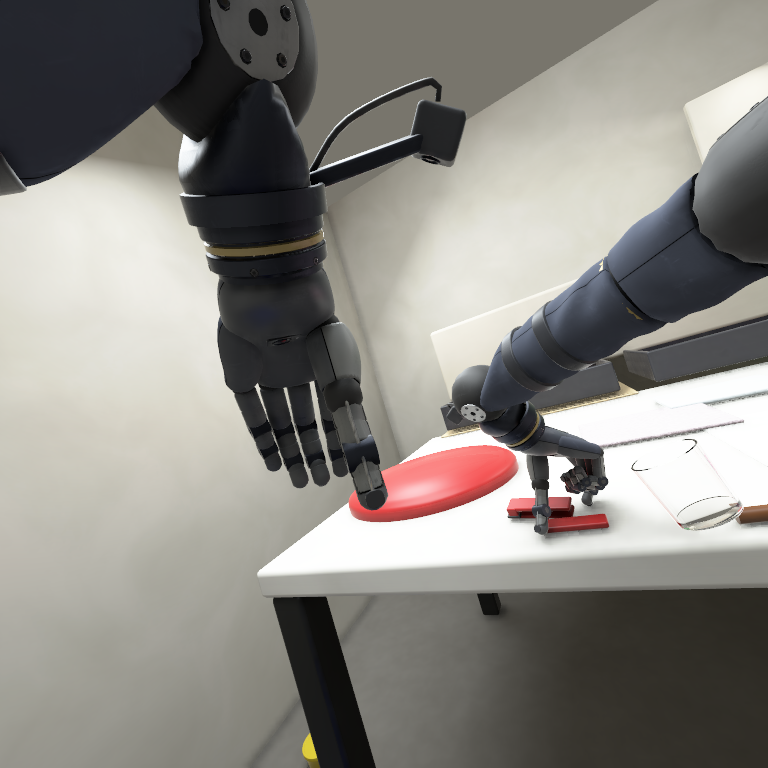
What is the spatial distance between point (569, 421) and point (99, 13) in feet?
3.925

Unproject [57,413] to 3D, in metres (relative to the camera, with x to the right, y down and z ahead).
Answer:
(-0.864, 0.078, 0.946)

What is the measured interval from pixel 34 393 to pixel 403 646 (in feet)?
4.969

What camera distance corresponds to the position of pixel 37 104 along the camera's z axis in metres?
0.100

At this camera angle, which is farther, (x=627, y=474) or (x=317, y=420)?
(x=317, y=420)

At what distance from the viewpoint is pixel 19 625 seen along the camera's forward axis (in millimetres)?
785

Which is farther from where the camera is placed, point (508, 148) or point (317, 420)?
point (508, 148)

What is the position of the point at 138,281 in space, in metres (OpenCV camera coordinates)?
(-0.853, -0.356, 1.241)

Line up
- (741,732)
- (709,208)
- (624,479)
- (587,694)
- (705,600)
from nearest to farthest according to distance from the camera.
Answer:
1. (709,208)
2. (624,479)
3. (741,732)
4. (587,694)
5. (705,600)

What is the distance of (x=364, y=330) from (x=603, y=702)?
2194mm

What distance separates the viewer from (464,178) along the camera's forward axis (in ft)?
7.256

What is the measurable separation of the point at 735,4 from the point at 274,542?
313.7 centimetres

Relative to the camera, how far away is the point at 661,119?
178.4 cm

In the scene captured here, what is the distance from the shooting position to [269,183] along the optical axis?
0.470ft

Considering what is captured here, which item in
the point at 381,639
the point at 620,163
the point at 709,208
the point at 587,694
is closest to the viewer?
the point at 709,208

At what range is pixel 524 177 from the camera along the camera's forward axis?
2069mm

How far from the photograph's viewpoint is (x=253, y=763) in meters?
1.125

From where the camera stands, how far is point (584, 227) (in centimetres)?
196.7

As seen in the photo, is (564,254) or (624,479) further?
(564,254)

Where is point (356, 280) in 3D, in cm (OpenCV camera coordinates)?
(-20.0, -75.3, 260.0)

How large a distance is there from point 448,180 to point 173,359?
1.932 m

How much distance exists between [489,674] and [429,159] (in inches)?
59.45

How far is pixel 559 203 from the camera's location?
2.007 m
